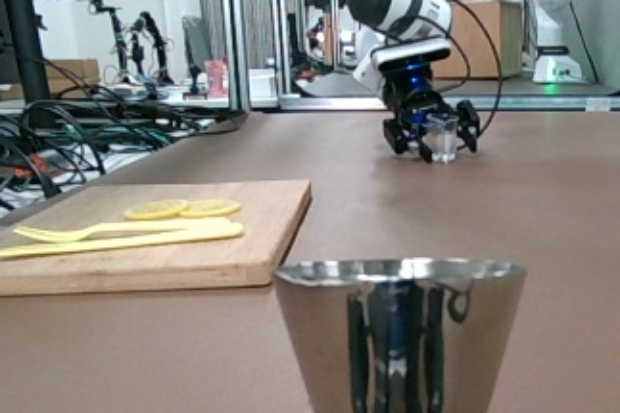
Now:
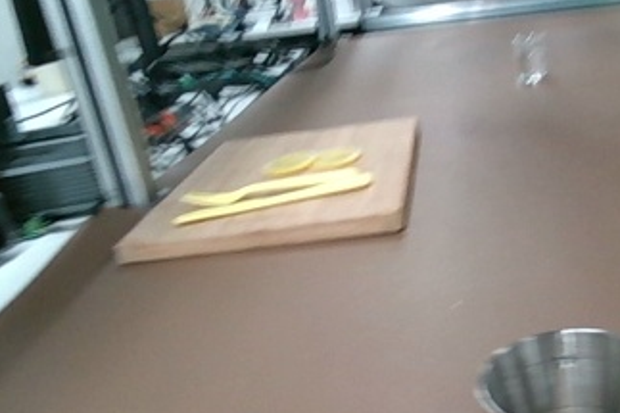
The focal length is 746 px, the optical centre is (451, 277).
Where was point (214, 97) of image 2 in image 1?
[99, 149]
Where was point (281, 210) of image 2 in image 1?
[130, 252]
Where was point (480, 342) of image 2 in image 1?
hidden
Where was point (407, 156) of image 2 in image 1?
[291, 212]
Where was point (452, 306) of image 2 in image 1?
hidden
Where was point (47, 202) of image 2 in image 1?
out of view
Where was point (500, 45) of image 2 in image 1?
hidden
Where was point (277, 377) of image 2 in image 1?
out of view
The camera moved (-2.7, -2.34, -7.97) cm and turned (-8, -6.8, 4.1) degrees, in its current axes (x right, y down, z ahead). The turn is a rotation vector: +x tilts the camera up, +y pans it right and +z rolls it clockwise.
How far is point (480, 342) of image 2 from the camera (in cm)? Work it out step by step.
Same point in image 1: hidden, so can't triangulate
Depth by eye ≈ 43.9 cm
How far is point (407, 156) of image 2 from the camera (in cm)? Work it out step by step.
Same point in image 1: (291, 212)
Lens distortion: small
Without the rotation = (291, 212) rotated by (8, 6.8, -4.1) degrees = (371, 116)
Disparity in y = 116 - 156 = -40 px
Pixels from centre = 116 - 277 = -161 px
Depth = (focal length · move down - pixels from centre · move ahead) / disparity = (746 · (-2.34) - (-161) · (-7.97)) / (-40) = (-1745.64 - 1283.17) / (-40) = -3028.81 / (-40) = 75.7 cm
